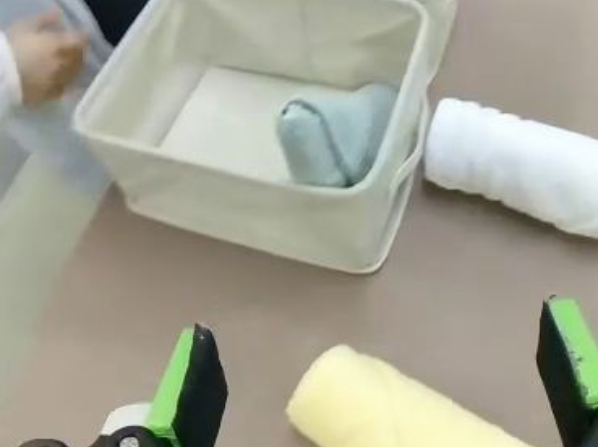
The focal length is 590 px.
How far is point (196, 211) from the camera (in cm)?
52.7
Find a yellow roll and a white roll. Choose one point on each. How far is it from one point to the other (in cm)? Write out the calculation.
Yellow roll: at (360, 410), depth ≈ 38.9 cm
White roll: at (579, 183), depth ≈ 47.3 cm
Difference across the image ≈ 25.0 cm
Depth difference = 47.3 − 38.9 = 8.4 cm
Distance = √(difference across the image² + depth difference²) = √(25.0² + 8.4²) = 26.4 cm
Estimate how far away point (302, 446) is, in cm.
44.4
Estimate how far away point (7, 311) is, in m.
1.48
